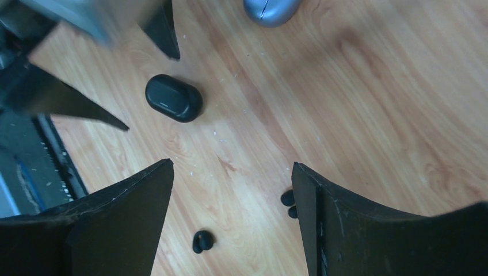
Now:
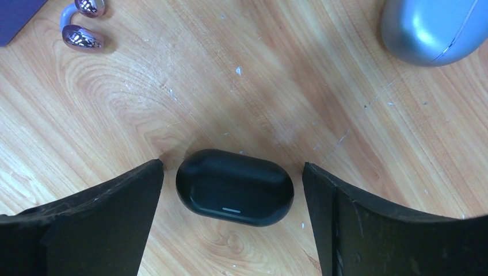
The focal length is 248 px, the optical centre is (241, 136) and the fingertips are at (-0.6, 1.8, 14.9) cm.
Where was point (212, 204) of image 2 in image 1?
[156, 99]
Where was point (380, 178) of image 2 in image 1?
[259, 103]
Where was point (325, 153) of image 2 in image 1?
[226, 85]
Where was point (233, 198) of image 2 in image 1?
[166, 98]
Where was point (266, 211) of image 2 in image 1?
[181, 107]
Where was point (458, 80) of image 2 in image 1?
[300, 36]
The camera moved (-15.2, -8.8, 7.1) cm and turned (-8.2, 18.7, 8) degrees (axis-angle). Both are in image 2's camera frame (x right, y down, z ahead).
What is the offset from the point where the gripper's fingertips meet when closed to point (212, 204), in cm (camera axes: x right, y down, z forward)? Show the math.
Match in image 1: (156, 99)
Lens distortion: small
Without the rotation = (156, 99) rotated by (8.2, -18.7, -8) degrees = (36, 72)
Disparity in x = 36 − 212 = -176 px
Pixels from centre = 36 − 241 = -205 px
Depth = (focal length × move right − pixels from centre × move ahead) / disparity = (248 × (-15.2) − (-205) × 7.1) / (-176) = (-3769.6 − (-1455.5)) / (-176) = -2314.1 / (-176) = 13.1 cm
Right of the camera = (x − centre x) × depth / focal length = (212 − 241) × 13.1 / 248 = -1.5 cm
Down from the camera = (y − centre y) × depth / focal length = (204 − 136) × 13.1 / 248 = 3.6 cm
From the fingertips = (right, down, depth) − fingertips = (-1.5, 3.6, 13.1) − (-0.6, 1.8, 14.9) = (-0.9, 1.8, -1.8) cm
Between the fingers? maybe
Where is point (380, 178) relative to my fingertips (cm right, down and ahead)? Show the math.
Match in image 1: (259, 103)
Lens distortion: small
Without the rotation = (259, 103) rotated by (8.2, -18.7, -8) degrees = (168, 67)
Disparity in x = 168 − 380 = -212 px
Pixels from centre = 168 − 241 = -73 px
Depth = (focal length × move right − pixels from centre × move ahead) / disparity = (248 × (-15.2) − (-73) × 7.1) / (-212) = (-3769.6 − (-518.3)) / (-212) = -3251.3 / (-212) = 15.3 cm
Right of the camera = (x − centre x) × depth / focal length = (380 − 241) × 15.3 / 248 = 8.6 cm
Down from the camera = (y − centre y) × depth / focal length = (178 − 136) × 15.3 / 248 = 2.6 cm
From the fingertips = (right, down, depth) − fingertips = (8.6, 2.6, 15.3) − (-0.6, 1.8, 14.9) = (9.2, 0.8, 0.4) cm
Between the fingers? no
